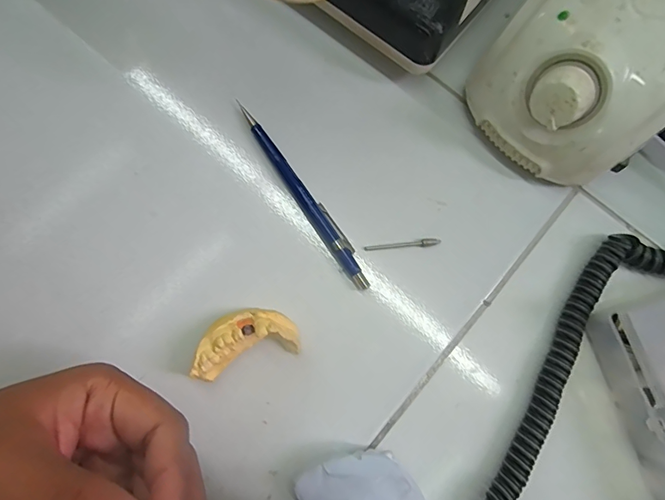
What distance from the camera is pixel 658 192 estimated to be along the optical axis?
0.262m

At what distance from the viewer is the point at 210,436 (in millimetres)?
224

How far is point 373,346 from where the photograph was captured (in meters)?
0.237

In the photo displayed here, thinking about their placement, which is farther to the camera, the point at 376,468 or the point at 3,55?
the point at 3,55

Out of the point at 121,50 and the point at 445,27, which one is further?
the point at 121,50

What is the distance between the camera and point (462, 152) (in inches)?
10.23

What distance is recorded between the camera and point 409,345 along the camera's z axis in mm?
237

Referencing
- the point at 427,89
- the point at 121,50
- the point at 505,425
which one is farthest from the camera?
the point at 121,50

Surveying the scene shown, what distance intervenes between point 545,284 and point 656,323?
0.055 m

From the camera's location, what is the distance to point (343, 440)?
0.737 feet

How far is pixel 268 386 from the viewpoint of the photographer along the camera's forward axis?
0.231 m

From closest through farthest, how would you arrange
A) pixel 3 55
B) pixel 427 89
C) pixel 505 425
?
pixel 505 425
pixel 427 89
pixel 3 55

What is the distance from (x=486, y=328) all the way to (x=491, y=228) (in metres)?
0.061

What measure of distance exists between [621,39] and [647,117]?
4.1 centimetres

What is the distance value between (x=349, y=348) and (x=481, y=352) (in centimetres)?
7.7

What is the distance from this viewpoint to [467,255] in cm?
24.9

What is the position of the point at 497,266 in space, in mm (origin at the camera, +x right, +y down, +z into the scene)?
(100, 10, 248)

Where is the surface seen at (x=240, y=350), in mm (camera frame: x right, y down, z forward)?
(-51, 55, 225)

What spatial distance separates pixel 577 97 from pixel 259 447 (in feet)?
0.794

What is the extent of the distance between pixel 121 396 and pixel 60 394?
0.023 metres

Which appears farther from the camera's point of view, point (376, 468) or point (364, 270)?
point (364, 270)

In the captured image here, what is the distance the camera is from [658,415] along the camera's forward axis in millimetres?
201

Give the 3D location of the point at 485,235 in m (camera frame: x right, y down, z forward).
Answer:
(0.094, -0.009, 0.252)
